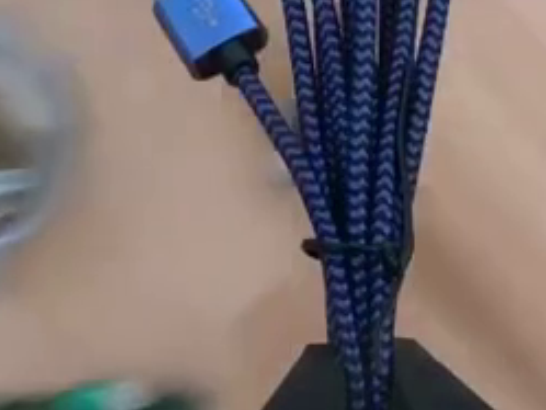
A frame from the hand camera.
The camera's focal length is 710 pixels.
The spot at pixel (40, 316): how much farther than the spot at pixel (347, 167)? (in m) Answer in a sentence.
The spot at pixel (40, 316) sits deeper in the scene than the spot at pixel (347, 167), by 0.187 m.
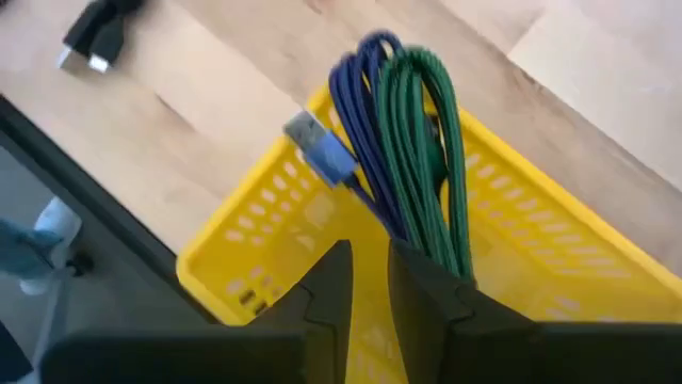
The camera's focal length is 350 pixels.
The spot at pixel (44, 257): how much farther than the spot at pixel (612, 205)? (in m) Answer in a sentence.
The spot at pixel (44, 257) sits deeper in the scene than the spot at pixel (612, 205), by 0.701 m.
